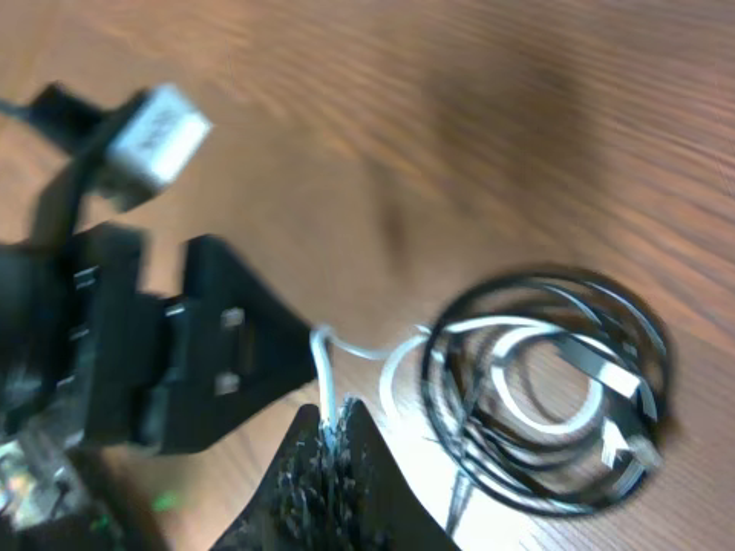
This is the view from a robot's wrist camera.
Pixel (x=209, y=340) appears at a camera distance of 5.8 in.
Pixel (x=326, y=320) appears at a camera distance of 14.9 in.
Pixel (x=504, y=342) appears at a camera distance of 12.6 in.
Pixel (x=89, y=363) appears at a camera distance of 5.1 in.
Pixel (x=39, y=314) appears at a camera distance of 5.5 in.
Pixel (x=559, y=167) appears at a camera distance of 12.6 in.
